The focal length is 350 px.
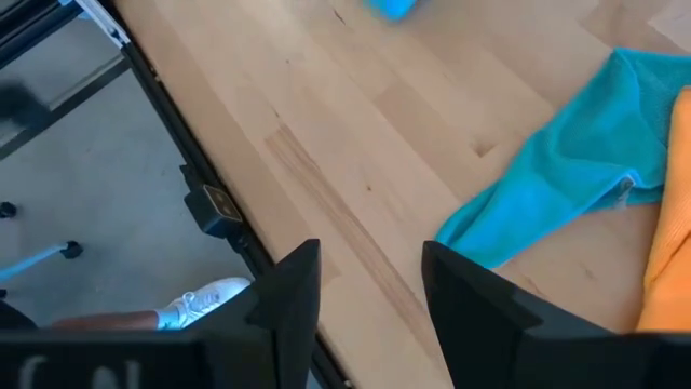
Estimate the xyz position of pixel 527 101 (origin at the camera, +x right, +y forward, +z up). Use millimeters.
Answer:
(197, 375, 100)

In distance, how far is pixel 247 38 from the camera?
464 millimetres

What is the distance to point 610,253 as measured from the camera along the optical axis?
320mm

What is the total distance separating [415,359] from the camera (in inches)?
12.80

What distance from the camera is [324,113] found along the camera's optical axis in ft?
1.353

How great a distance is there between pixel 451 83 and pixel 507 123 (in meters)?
0.076

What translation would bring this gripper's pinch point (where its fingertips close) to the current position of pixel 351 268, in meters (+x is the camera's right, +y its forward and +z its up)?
(-0.003, 0.249, -0.058)

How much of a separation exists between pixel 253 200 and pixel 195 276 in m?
1.019

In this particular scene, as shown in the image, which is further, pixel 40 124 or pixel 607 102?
pixel 40 124

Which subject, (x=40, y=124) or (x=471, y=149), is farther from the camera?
(x=40, y=124)

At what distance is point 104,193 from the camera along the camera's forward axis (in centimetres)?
143.5

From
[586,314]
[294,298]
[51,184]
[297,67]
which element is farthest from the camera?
[51,184]

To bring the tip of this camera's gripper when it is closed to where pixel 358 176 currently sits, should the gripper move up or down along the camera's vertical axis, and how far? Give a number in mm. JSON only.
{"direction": "up", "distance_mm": 37}

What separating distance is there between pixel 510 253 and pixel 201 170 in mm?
348

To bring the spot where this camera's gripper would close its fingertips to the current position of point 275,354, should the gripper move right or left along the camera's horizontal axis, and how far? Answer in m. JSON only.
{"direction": "left", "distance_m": 0.021}

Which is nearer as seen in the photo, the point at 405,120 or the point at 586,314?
the point at 586,314

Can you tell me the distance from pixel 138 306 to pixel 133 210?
37.7cm

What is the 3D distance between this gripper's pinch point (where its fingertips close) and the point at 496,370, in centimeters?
5.0

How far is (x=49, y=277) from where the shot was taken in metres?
1.373

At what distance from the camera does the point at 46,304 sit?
1.342 metres

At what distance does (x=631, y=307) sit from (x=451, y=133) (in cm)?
22.7

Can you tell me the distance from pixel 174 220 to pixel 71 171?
0.577 meters

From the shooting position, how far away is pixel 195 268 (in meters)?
1.279

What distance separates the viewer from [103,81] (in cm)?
159.3

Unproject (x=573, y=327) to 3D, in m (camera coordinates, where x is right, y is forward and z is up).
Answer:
(0.038, 0.058, -0.022)

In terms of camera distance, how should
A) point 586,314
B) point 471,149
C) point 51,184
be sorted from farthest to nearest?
point 51,184 → point 471,149 → point 586,314

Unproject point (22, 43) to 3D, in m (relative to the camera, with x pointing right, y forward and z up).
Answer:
(-0.483, 0.521, 0.224)
